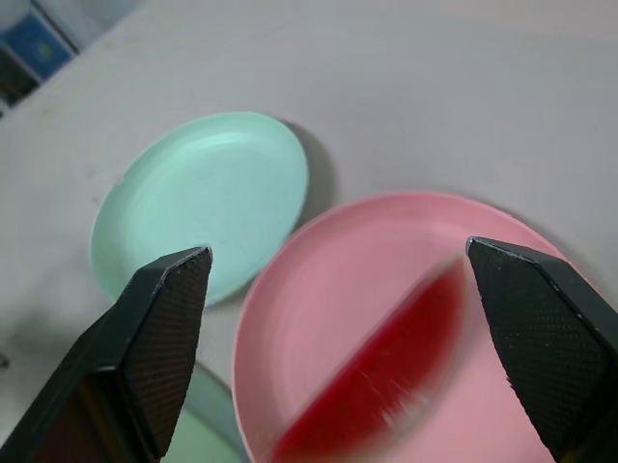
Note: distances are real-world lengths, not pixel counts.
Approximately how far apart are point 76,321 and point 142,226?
91 millimetres

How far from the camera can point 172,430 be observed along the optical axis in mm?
74

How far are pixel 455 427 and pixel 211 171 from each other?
26.6 centimetres

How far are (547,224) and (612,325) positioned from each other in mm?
177

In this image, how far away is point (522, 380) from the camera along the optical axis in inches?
3.05

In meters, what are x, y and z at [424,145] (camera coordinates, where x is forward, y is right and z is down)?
(0.280, 0.089, -0.063)

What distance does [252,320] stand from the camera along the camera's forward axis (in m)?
0.23

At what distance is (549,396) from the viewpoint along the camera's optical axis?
0.227ft

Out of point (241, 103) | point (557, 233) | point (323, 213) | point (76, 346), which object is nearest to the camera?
point (76, 346)

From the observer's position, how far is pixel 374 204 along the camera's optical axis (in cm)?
24.8

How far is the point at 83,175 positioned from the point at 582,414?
44.8 cm

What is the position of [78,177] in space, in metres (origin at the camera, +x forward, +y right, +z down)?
(0.402, -0.239, -0.057)

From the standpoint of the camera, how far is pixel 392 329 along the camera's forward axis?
0.610 ft

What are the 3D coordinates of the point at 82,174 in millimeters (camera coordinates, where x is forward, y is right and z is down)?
(402, -236, -61)

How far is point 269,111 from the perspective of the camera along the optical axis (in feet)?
1.17

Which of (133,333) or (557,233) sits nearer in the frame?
(133,333)

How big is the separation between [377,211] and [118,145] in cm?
30.8

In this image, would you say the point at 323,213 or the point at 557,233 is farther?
the point at 323,213

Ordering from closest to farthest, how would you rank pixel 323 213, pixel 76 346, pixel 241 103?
pixel 76 346
pixel 323 213
pixel 241 103

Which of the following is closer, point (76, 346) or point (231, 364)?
point (76, 346)

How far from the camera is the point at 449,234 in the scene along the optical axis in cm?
23.0

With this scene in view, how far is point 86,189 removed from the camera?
15.19 inches
